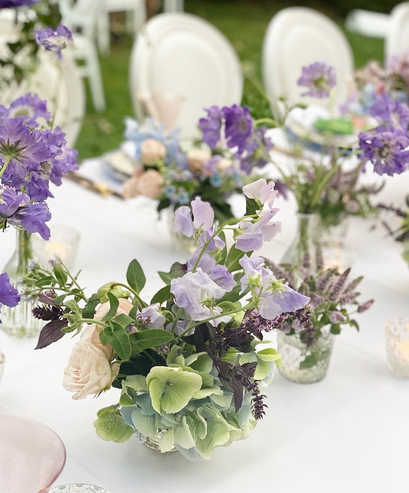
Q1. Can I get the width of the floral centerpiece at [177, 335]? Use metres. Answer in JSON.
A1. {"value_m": 0.3}

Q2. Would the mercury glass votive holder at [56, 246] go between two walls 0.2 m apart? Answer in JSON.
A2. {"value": true}

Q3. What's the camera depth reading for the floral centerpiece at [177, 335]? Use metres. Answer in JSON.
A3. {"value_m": 1.2}

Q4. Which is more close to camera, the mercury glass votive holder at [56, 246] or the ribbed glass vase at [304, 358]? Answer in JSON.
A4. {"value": "ribbed glass vase"}

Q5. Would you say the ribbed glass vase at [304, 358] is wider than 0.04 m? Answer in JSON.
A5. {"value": true}

